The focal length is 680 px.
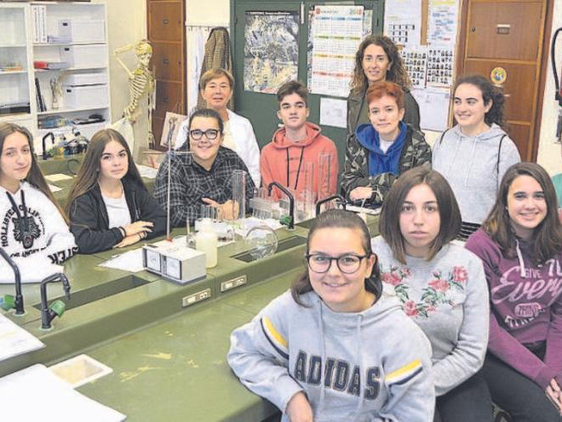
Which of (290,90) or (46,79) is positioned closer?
(290,90)

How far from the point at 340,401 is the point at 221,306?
0.72 m

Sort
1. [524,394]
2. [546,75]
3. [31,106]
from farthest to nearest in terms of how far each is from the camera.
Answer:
[31,106]
[546,75]
[524,394]

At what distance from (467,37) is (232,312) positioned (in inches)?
131

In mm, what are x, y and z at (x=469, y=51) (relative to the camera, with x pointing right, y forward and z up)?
(1348, 4901, 1138)

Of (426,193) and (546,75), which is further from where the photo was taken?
(546,75)

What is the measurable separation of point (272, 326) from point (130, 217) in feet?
4.45

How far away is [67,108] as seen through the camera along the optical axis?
6612 millimetres

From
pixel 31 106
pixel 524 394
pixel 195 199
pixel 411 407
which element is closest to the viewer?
pixel 411 407

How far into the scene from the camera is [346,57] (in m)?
5.65

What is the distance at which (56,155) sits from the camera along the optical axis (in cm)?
461

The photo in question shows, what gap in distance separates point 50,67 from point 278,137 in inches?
145

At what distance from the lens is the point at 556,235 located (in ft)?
7.45

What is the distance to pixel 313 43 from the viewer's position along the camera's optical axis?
584cm

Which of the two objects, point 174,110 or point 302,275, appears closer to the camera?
point 302,275

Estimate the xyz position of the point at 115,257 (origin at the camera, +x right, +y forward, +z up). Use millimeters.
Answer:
(-669, 2733, -189)

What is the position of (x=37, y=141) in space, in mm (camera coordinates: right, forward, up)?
(-1682, 4672, 477)

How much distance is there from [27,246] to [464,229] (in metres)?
1.91

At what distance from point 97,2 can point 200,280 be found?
16.5ft

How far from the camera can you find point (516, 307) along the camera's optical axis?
2.29 metres

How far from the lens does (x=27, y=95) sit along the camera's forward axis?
6363 mm

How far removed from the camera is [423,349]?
181cm

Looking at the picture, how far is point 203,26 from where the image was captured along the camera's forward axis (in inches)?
261
